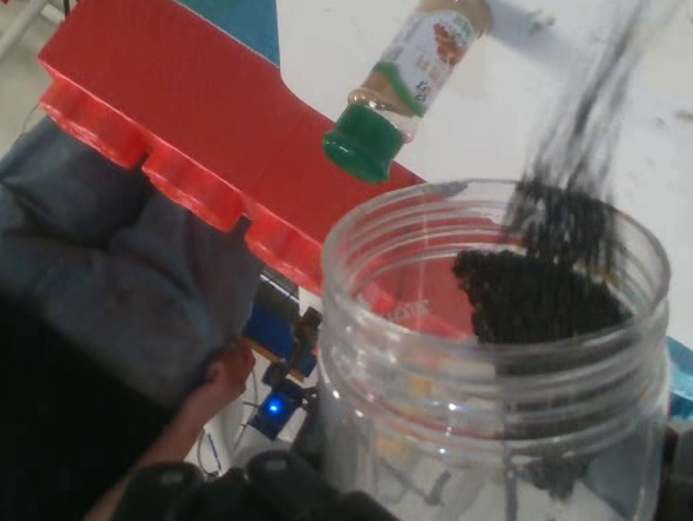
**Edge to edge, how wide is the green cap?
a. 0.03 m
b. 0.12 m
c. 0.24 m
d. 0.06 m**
a. 0.03 m

